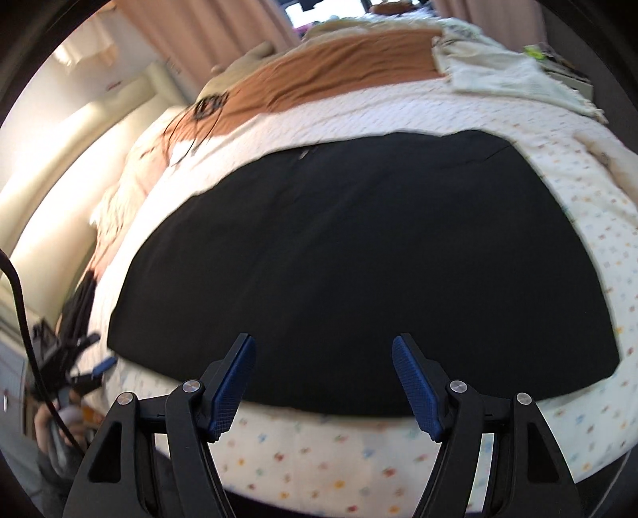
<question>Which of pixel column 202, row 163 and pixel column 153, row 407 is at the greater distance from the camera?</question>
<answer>Pixel column 202, row 163</answer>
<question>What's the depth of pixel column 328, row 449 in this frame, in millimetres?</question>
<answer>138 millimeters</answer>
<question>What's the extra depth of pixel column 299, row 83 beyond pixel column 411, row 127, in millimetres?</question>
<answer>265 millimeters</answer>
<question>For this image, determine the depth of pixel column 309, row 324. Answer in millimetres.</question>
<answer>179 millimeters</answer>
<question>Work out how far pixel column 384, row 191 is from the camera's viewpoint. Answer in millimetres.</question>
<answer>237 millimeters</answer>
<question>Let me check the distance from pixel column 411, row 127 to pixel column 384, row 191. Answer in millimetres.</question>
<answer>195 millimeters</answer>
